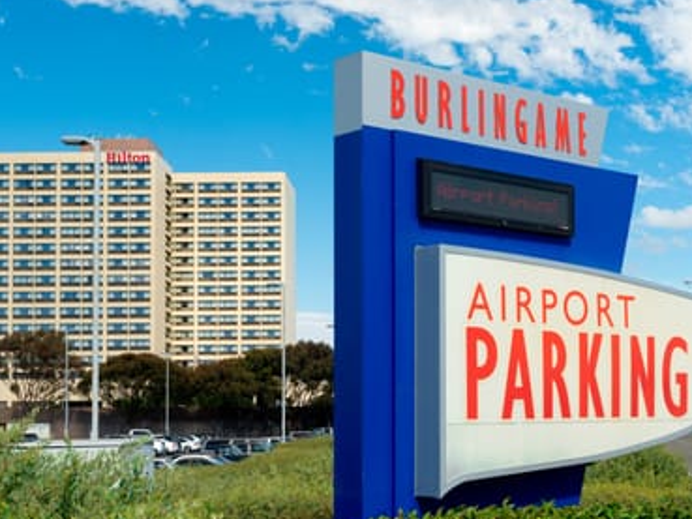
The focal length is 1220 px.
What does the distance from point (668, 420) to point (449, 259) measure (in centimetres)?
410

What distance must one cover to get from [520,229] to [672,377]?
2.83 meters

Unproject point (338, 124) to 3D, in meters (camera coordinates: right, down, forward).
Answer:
(-0.07, -1.21, 10.90)

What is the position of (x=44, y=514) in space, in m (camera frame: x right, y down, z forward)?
(-1.73, 1.46, 6.95)

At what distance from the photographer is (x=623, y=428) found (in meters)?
13.0

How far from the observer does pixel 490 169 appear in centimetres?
1194

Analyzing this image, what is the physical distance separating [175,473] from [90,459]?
76.2 inches

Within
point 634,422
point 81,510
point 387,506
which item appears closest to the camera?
point 81,510

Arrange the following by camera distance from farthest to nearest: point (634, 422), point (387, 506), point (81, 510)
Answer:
1. point (634, 422)
2. point (387, 506)
3. point (81, 510)

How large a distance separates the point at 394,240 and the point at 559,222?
2.56m

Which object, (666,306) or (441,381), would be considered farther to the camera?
(666,306)

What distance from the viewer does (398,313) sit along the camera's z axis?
10723mm

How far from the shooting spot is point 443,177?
443 inches

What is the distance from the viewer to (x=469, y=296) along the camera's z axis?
11.1 m

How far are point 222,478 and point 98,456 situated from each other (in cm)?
983

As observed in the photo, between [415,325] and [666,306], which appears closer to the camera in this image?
[415,325]

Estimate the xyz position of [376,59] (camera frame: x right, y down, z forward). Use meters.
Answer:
(0.27, -1.80, 10.93)

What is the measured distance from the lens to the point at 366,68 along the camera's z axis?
35.4 feet

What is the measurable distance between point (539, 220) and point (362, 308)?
9.14ft

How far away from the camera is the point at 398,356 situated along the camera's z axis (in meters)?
10.7

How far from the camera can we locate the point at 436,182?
11158mm

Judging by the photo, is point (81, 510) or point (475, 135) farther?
point (475, 135)

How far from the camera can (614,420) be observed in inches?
506
